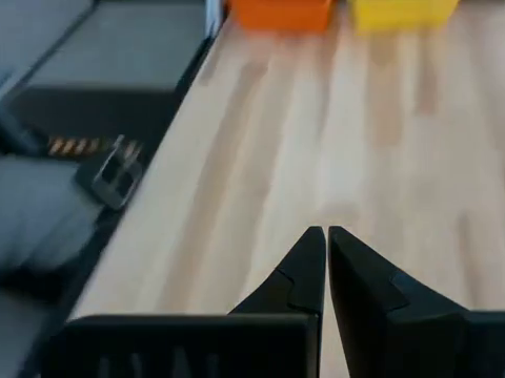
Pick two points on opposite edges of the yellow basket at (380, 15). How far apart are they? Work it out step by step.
Physical size ≈ 13.9 cm
Edges: (354, 15), (450, 15)
Size in the image = 450 - 354 = 96 px
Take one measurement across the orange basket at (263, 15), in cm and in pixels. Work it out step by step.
Physical size ≈ 13.6 cm
Edges: (236, 16), (329, 16)
Size in the image = 329 - 236 = 93 px
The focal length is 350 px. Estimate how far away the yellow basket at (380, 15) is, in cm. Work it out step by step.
Distance from the camera = focal length × physical size / size in the image = 350 × 13.9 / 96 = 50.7 cm
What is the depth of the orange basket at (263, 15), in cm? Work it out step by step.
Distance from the camera = focal length × physical size / size in the image = 350 × 13.6 / 93 = 51.2 cm
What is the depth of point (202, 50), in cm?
50.1
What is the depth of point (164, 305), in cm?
27.8
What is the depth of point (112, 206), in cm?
32.6
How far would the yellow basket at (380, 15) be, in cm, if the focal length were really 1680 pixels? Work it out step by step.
Distance from the camera = focal length × physical size / size in the image = 1680 × 13.9 / 96 = 243.2 cm
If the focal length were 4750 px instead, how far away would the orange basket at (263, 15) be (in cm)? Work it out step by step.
Distance from the camera = focal length × physical size / size in the image = 4750 × 13.6 / 93 = 694.6 cm
